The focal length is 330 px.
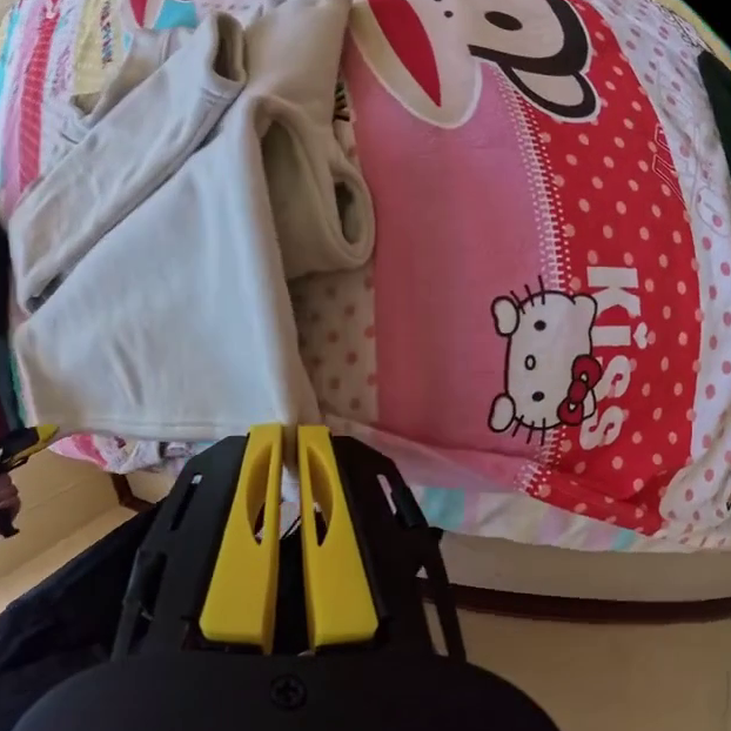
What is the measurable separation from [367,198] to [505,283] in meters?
0.089

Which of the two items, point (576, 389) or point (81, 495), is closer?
point (576, 389)

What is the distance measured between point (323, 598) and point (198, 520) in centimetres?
3.7

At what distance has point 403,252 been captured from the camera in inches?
7.48

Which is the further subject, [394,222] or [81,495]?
[81,495]

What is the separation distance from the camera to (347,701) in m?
0.034

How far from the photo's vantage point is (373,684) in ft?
0.122

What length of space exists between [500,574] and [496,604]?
0.361 ft

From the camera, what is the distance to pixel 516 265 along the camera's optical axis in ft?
0.568

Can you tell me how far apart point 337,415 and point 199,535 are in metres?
0.146

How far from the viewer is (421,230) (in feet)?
0.612

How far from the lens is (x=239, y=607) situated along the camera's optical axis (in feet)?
0.162

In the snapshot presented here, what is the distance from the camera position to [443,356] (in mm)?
188

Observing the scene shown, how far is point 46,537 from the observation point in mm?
879

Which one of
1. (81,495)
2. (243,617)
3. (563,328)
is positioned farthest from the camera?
(81,495)

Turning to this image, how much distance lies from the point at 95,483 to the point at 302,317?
1732mm

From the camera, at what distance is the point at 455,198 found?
7.06 inches

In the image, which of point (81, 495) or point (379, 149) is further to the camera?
point (81, 495)

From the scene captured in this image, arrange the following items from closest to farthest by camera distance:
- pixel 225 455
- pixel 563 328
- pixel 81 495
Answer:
pixel 225 455, pixel 563 328, pixel 81 495

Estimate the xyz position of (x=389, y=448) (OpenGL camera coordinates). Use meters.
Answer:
(0.015, -0.049, -0.195)

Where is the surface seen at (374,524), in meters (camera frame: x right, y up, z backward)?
(0.003, -0.039, -0.076)

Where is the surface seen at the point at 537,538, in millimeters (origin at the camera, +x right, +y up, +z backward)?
(125, -109, -194)

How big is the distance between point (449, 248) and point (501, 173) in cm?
5.6
